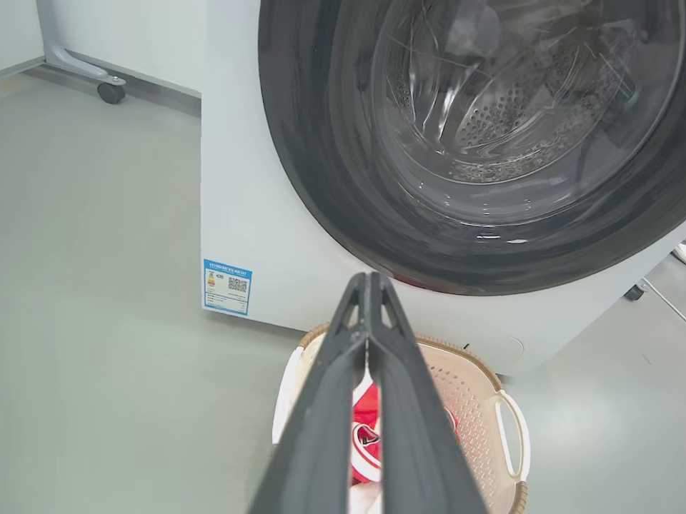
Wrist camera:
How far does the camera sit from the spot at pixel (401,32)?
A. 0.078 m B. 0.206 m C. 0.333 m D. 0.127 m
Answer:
C. 0.333 m
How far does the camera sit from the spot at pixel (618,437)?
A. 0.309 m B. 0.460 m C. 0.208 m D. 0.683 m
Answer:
D. 0.683 m
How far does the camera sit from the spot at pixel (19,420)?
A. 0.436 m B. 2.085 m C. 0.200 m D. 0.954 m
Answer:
A. 0.436 m
